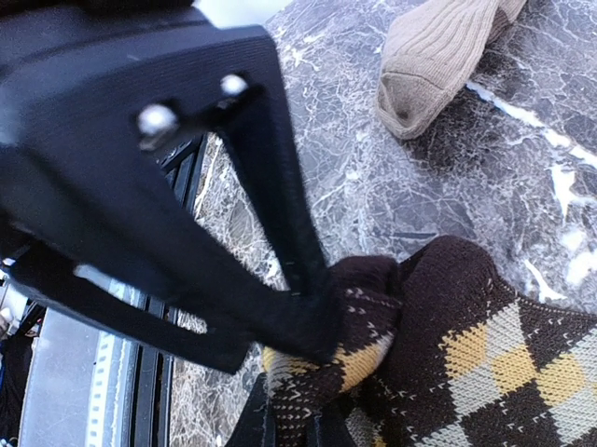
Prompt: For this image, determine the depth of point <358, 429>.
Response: 8.2 cm.

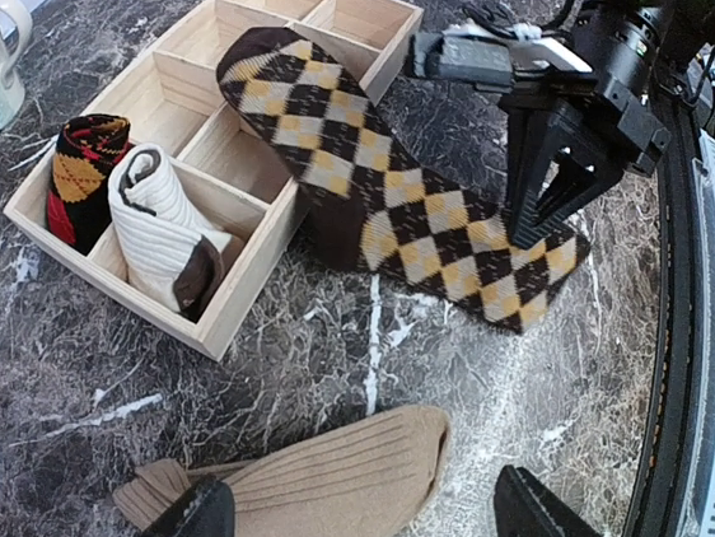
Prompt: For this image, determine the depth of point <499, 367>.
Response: 26.5 cm.

